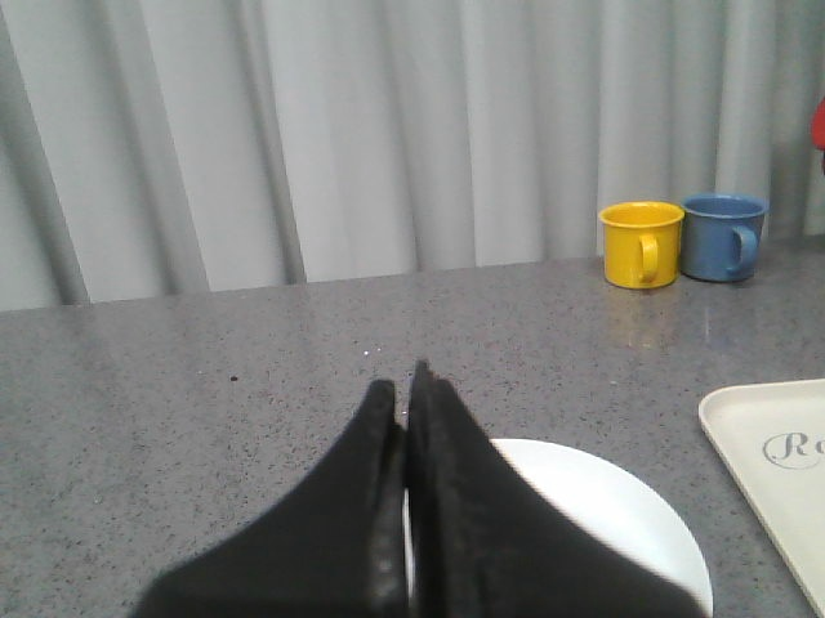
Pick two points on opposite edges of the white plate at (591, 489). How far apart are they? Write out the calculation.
Real span ≈ 12.5 cm
Edges: (517, 439), (708, 571)
Span in pixels = sqrt((708 - 517)^2 + (571 - 439)^2) = 232 px
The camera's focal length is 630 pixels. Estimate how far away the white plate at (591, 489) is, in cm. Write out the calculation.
Distance = focal length * real span / span in pixels = 630 * 12.5 / 232 = 33.9 cm
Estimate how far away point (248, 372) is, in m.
0.546
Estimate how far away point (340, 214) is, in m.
0.694
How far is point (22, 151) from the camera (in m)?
0.684
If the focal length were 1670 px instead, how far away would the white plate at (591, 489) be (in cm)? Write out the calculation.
Distance = focal length * real span / span in pixels = 1670 * 12.5 / 232 = 90.0 cm
